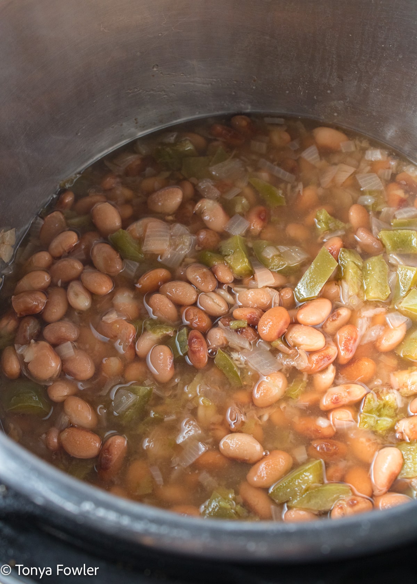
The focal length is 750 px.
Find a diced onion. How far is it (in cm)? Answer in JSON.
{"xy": [276, 170], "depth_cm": 29.1}
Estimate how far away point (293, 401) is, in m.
0.234
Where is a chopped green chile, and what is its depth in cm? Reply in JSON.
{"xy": [321, 498], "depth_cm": 21.3}
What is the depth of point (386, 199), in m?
0.279
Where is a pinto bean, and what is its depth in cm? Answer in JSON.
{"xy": [386, 469], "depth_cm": 21.5}
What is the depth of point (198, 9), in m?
0.276
